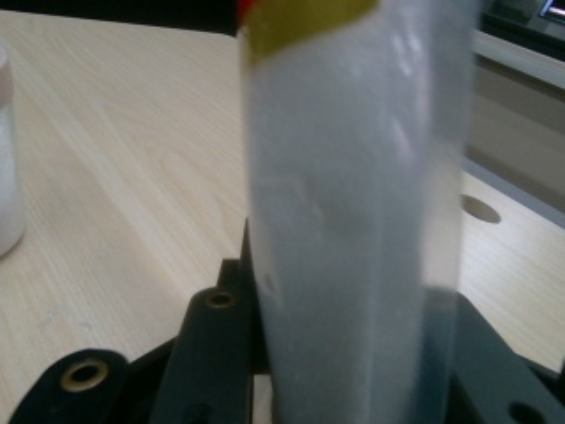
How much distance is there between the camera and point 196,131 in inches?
14.19

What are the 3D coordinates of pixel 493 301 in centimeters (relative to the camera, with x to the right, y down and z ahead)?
(14.9, 6.3, 27.5)

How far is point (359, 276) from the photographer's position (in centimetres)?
5.9

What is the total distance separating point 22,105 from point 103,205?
0.507 feet

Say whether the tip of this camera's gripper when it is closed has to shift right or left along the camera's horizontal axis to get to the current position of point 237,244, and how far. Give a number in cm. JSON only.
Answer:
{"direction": "left", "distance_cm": 3.4}

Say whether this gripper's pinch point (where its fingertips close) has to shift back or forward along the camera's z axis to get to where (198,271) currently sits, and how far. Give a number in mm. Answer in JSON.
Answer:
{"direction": "forward", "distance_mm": 105}

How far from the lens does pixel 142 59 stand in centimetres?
48.0

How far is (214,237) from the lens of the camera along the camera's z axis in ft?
0.805

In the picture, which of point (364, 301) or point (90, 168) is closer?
point (364, 301)

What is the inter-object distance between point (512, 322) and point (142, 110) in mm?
353

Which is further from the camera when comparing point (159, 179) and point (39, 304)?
point (159, 179)

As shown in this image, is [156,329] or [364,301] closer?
[364,301]

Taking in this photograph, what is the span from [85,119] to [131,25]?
1.130 ft

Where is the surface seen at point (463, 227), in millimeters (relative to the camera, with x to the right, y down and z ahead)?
(165, 14, 354)

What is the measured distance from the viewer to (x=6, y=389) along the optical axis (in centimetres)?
14.1

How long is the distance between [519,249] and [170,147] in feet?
1.057

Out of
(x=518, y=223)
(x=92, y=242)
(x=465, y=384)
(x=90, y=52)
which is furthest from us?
(x=90, y=52)

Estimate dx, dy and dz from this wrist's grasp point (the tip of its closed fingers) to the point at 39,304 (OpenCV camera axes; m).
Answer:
(-0.118, 0.036, 0.060)

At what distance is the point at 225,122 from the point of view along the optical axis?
0.394 metres

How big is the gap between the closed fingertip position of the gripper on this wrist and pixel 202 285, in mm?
115

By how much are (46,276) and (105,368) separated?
0.153 m

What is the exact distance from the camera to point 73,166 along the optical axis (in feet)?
0.871

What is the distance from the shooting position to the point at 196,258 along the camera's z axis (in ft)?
0.742

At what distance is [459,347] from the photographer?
64 millimetres

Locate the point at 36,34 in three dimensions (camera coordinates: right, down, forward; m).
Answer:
(-0.297, -0.214, 0.450)

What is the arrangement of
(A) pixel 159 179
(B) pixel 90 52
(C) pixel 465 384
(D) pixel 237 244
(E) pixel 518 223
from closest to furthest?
(C) pixel 465 384, (D) pixel 237 244, (A) pixel 159 179, (E) pixel 518 223, (B) pixel 90 52

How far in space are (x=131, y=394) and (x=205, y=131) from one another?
0.327 metres
